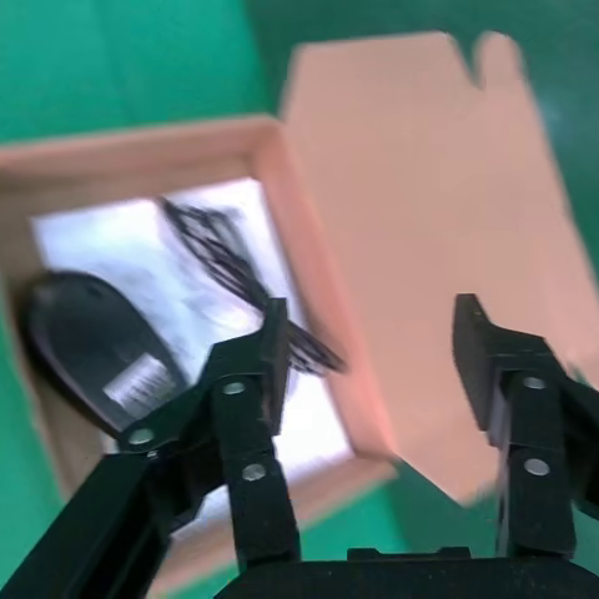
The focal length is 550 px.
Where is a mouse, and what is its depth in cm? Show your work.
Pixel: (97, 351)
Opposite edges: (54, 385), (138, 312)
Size in the image = sqrt((138 - 54)^2 + (385 - 312)^2) = 111 px
True size ≈ 6.1 cm
Depth = focal length * true size / size in the image = 550 * 6.1 / 111 = 30.2 cm
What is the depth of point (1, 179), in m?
0.319
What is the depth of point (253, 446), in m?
0.098
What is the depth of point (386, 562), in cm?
7.2
